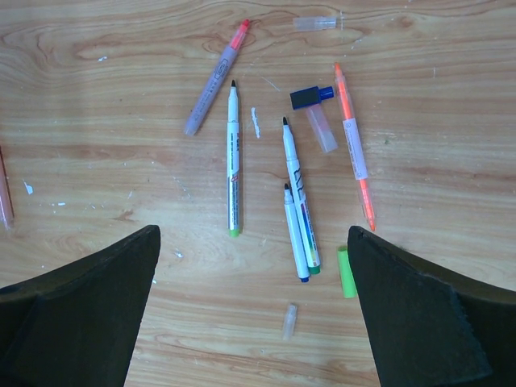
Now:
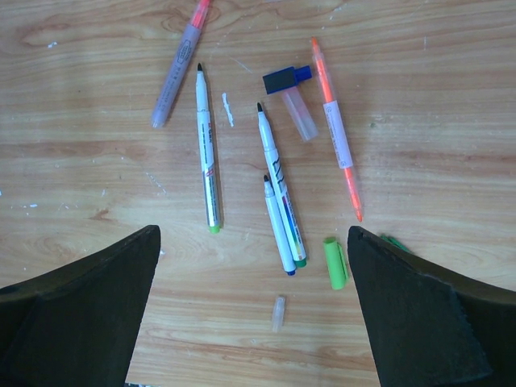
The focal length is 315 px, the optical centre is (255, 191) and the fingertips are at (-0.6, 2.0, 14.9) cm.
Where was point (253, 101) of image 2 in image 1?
[279, 115]
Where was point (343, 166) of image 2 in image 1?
[358, 177]
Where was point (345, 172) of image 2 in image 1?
[360, 183]
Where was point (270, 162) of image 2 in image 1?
[291, 171]
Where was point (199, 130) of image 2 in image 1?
[228, 139]
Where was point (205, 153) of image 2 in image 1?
[232, 160]
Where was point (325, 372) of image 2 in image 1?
[333, 386]
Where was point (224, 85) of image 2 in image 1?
[254, 100]
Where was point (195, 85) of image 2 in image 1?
[228, 98]
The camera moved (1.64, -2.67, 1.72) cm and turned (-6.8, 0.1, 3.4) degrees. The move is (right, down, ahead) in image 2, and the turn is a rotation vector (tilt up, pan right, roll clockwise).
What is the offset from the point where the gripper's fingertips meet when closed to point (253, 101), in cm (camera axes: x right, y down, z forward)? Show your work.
In image 1: (279, 115)
Lens distortion: small
Without the rotation = (279, 115) rotated by (6.8, -0.1, -3.4) degrees = (273, 73)
Shift in y = 73 − 101 = -28 px
Pixels from centre = 73 − 191 = -118 px
Depth = (focal length × move down − pixels from centre × move ahead) ÷ shift = (315 × (-2.67) − (-118) × 1.72) ÷ (-28) = (-841.05 − (-202.96)) ÷ (-28) = -638.09 ÷ (-28) = 22.8 cm
Right of the camera = (x − centre x) × depth ÷ focal length = (253 − 255) × 22.8 ÷ 315 = -0.1 cm
Down from the camera = (y − centre y) × depth ÷ focal length = (101 − 191) × 22.8 ÷ 315 = -6.5 cm
From the fingertips = (right, down, depth) − fingertips = (-0.1, -6.5, 22.8) − (-0.6, 2.0, 14.9) = (0.5, -8.5, 7.9) cm
If I closed now, would that point be between the fingertips? no
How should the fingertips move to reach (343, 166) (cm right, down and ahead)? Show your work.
In image 1: (358, 177)
Lens distortion: small
Without the rotation = (358, 177) rotated by (6.8, -0.1, -3.4) degrees = (357, 133)
Shift in y = 133 − 166 = -33 px
Pixels from centre = 133 − 191 = -58 px
Depth = (focal length × move down − pixels from centre × move ahead) ÷ shift = (315 × (-2.67) − (-58) × 1.72) ÷ (-33) = (-841.05 − (-99.76)) ÷ (-33) = -741.29 ÷ (-33) = 22.5 cm
Right of the camera = (x − centre x) × depth ÷ focal length = (343 − 255) × 22.5 ÷ 315 = 6.3 cm
Down from the camera = (y − centre y) × depth ÷ focal length = (166 − 191) × 22.5 ÷ 315 = -1.8 cm
From the fingertips = (right, down, depth) − fingertips = (6.3, -1.8, 22.5) − (-0.6, 2.0, 14.9) = (6.9, -3.8, 7.6) cm
If I closed now, would that point be between the fingertips? no
